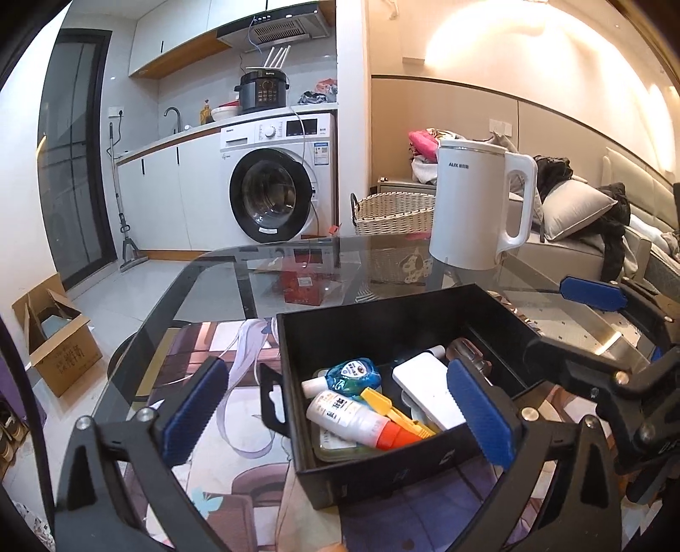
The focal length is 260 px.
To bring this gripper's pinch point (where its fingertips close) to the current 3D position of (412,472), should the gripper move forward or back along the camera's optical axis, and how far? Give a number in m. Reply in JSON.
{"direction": "back", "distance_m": 0.021}

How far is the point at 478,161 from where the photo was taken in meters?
0.34

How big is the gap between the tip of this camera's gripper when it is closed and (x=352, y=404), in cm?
4.8

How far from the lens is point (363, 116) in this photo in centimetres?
103.0

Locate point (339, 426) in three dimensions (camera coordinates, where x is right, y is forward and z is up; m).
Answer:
(0.000, 0.141, -0.088)

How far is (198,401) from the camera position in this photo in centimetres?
7.6

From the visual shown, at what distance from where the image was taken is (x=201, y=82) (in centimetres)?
144.0

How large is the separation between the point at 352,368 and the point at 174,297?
0.34 meters

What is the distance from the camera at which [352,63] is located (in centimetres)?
90.2

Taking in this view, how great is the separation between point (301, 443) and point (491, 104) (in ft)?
6.50

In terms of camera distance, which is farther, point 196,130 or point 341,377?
point 196,130

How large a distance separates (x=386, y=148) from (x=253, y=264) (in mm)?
1410

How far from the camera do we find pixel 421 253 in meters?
0.50

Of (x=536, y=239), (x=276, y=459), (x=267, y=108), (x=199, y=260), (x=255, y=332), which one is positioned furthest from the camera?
(x=267, y=108)

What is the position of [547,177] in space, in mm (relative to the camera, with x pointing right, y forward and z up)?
(1127, 992, 568)

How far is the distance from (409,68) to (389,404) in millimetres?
1916

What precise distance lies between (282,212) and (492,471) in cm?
130.7

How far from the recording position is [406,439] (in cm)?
13.2

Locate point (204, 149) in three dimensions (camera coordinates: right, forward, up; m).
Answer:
(-0.782, 1.227, 0.774)

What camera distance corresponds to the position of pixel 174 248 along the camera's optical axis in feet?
5.30

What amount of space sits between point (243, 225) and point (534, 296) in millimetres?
1284

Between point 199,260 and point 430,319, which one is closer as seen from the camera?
point 430,319

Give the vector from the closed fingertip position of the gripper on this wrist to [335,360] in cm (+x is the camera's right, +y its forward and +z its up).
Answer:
(-0.3, 7.6, -2.9)

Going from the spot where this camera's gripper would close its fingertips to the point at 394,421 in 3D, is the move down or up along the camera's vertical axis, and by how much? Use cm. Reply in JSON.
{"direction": "down", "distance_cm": 5.0}

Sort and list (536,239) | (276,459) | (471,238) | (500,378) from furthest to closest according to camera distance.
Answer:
(536,239) > (471,238) > (500,378) > (276,459)

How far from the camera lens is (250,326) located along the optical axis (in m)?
0.29

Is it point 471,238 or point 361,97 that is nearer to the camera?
point 471,238
